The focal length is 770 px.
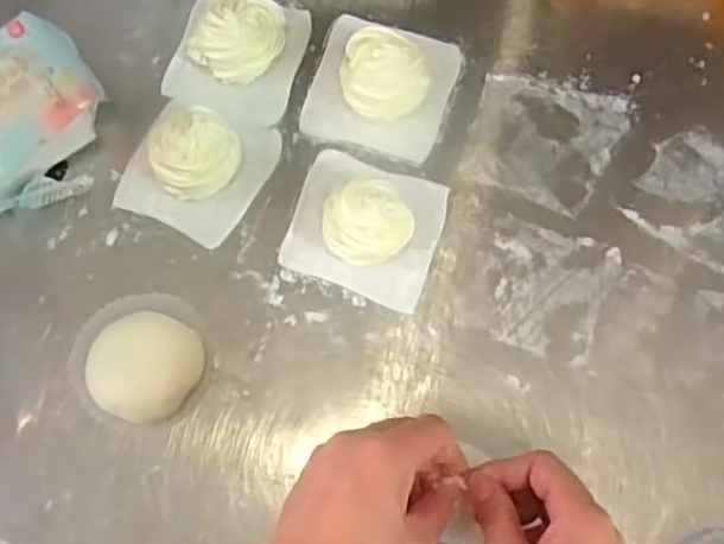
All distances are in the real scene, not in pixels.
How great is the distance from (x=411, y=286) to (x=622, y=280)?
0.485ft

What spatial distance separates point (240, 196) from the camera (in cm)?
55.8

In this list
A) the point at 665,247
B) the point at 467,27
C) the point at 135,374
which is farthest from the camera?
the point at 467,27

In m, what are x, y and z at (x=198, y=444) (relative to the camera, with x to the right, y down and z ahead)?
(-0.109, 0.116, 0.515)

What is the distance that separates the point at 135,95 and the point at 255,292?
185 mm

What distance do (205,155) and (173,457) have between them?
0.671ft

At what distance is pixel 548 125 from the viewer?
57.0 centimetres

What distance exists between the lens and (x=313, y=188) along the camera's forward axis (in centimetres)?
55.6

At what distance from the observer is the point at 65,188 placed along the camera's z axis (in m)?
0.555

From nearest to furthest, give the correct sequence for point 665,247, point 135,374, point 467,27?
point 135,374, point 665,247, point 467,27

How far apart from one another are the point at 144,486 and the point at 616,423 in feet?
1.042

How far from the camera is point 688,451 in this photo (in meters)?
0.507

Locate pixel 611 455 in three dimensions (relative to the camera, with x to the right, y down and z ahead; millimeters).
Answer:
(165, 121, 509)

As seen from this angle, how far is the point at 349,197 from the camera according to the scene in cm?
50.5

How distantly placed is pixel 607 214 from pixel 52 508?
1.415 feet

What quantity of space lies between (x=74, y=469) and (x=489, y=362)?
0.288 metres

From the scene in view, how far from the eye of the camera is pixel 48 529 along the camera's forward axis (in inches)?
19.94

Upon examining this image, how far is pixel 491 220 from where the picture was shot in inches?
21.64

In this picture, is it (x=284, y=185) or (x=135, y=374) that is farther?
(x=284, y=185)

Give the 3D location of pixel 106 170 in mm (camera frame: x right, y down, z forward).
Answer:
(-190, -75, 572)

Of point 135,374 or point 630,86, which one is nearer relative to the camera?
point 135,374

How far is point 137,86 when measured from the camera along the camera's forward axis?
1.937 feet

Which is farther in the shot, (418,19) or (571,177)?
(418,19)
